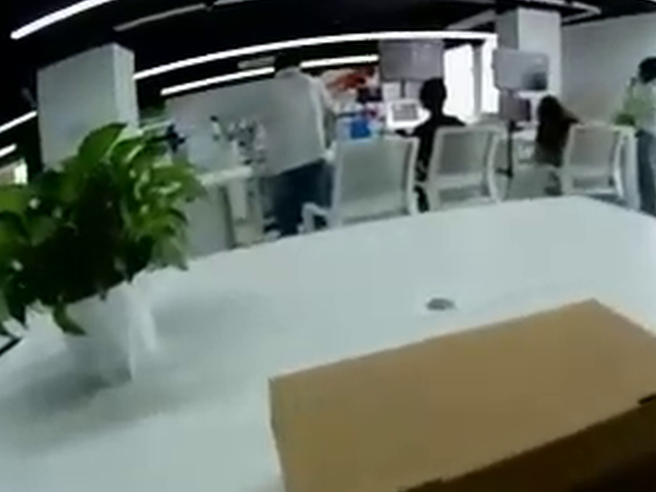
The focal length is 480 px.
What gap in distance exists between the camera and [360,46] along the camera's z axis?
677.4 centimetres

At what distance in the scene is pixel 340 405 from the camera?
12.14 inches

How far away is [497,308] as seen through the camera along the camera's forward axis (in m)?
0.613

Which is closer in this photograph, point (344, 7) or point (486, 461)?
point (486, 461)

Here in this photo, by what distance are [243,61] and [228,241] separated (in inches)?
177.52

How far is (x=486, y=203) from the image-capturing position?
279.1 centimetres

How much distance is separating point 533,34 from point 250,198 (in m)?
4.166

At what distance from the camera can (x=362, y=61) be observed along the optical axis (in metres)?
6.853

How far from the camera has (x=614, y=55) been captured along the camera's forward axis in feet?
16.024

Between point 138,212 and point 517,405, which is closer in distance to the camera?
point 517,405

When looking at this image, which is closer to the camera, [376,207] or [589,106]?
[376,207]

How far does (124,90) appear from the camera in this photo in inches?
215.06

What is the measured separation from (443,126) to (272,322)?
221.4 cm

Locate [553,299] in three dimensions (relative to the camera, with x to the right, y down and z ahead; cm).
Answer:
(31.3, 7.1, 60.6)

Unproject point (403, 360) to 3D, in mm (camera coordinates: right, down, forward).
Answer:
(56, 86, 347)

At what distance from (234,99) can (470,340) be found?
6877 mm

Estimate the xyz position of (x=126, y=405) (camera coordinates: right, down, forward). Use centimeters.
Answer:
(-26.8, 18.0, 54.5)

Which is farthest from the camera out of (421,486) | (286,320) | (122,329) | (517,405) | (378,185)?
(378,185)

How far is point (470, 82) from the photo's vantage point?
6255mm

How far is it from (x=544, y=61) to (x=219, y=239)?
283.7 centimetres

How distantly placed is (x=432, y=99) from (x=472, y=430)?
2739 millimetres

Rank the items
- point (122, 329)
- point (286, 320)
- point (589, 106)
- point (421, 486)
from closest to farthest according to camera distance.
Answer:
point (421, 486), point (122, 329), point (286, 320), point (589, 106)

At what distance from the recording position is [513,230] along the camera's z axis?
3.175 ft
